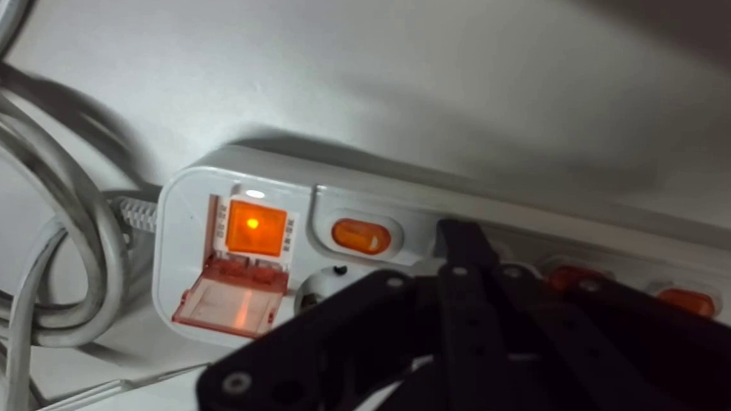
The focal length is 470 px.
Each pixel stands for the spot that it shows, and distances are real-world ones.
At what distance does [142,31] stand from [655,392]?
208 millimetres

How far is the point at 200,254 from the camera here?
179 mm

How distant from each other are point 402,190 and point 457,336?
0.096 meters

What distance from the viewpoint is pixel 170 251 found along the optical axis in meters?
0.179

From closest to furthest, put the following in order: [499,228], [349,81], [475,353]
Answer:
[475,353]
[499,228]
[349,81]

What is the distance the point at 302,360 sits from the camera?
92mm

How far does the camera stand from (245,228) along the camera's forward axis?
179mm

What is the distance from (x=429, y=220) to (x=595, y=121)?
3.39 inches

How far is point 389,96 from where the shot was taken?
0.195 metres

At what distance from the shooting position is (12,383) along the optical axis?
8.46 inches

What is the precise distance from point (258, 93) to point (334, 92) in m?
0.032

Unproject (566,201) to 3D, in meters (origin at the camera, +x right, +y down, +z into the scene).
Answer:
(0.089, -0.002, 0.206)

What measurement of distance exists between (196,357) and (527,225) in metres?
0.177

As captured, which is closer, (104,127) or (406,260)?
(406,260)

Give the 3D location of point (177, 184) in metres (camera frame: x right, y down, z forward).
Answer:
(-0.068, -0.008, 0.172)

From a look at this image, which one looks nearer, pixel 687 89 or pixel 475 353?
pixel 475 353

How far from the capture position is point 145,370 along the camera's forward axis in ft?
0.816

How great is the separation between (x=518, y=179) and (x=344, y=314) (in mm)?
127

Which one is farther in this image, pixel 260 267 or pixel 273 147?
pixel 273 147

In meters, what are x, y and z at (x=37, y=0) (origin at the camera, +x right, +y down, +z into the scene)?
(-0.132, -0.083, 0.191)

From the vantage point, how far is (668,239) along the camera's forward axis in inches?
7.93

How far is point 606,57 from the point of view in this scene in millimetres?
186

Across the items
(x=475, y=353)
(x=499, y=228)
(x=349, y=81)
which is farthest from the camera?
(x=349, y=81)
